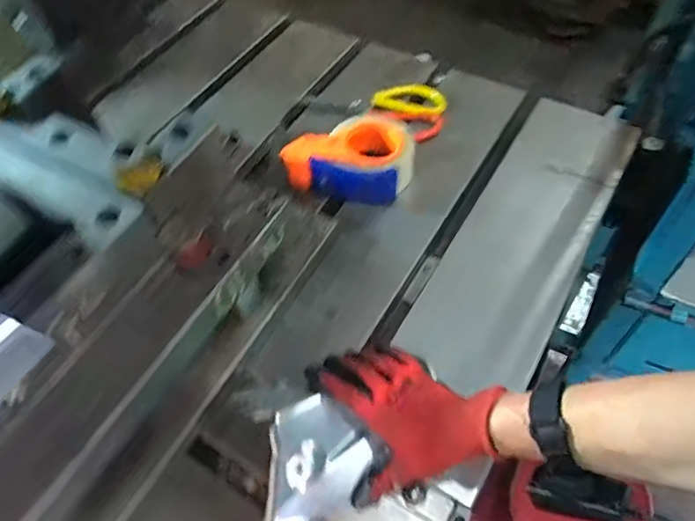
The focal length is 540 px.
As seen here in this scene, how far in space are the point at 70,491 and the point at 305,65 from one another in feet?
2.498

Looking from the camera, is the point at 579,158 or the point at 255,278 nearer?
the point at 255,278

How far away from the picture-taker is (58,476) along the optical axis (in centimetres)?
45.8

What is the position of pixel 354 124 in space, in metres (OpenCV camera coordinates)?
(0.009, -0.179, 0.704)

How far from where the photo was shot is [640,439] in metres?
0.362

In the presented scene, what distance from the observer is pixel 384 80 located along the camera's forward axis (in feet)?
3.021

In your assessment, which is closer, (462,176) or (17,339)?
(17,339)

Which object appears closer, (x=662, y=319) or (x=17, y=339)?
(x=17, y=339)

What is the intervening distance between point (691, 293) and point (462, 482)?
66.3cm

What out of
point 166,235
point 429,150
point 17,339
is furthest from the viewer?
point 429,150

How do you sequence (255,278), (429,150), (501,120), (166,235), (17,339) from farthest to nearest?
(501,120), (429,150), (255,278), (166,235), (17,339)

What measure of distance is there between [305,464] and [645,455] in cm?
28.4

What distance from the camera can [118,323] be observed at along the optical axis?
18.96 inches

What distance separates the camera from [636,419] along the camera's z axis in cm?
36.4

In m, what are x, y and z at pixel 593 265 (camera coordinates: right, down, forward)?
(0.698, 0.014, 1.523)

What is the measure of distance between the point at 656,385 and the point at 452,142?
18.84 inches

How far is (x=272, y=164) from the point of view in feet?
2.415

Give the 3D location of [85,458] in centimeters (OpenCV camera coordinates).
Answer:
(-23.1, 17.4, 47.3)

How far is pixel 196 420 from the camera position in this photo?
0.531 metres

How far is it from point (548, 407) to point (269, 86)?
818mm

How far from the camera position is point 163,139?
0.507 m

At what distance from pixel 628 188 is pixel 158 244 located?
0.616m

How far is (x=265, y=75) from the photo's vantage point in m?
1.013
